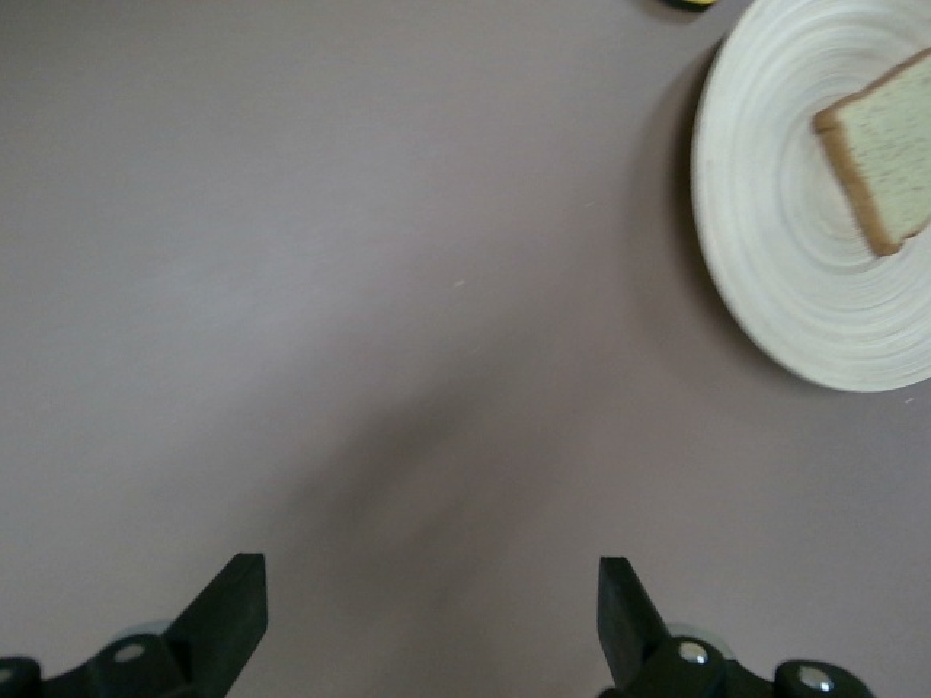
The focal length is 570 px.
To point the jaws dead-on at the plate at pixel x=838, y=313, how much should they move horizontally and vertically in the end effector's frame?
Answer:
Right 11.0 inches, up 2.8 inches.
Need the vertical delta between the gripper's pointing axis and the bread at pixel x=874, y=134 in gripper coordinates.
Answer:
Up 7.8 inches.
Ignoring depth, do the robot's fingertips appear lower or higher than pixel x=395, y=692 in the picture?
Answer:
Higher.
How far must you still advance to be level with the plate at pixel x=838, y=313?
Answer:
9.9 inches.
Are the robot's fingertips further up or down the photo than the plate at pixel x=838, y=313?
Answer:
Down.
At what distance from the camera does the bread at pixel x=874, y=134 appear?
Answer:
15.8 inches.
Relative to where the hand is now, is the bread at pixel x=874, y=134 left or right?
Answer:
Right.
